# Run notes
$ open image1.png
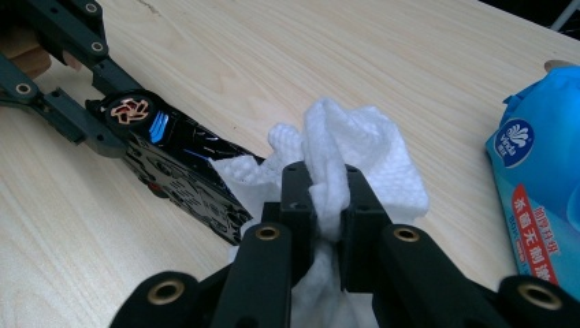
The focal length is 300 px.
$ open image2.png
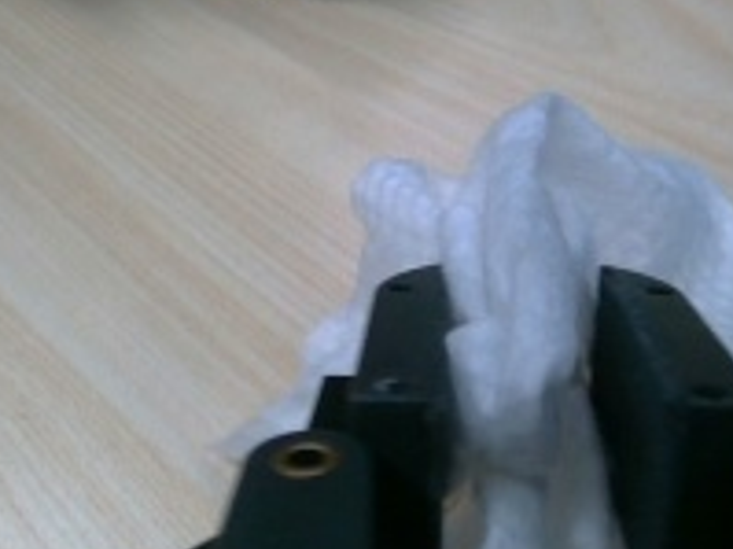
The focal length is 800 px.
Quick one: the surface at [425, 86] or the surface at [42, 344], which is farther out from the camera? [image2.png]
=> the surface at [425, 86]
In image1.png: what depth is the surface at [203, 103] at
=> approximately 236 millimetres
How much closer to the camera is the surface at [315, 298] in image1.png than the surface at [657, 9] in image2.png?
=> 102 millimetres
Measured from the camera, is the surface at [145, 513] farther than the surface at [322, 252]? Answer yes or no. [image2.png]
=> no
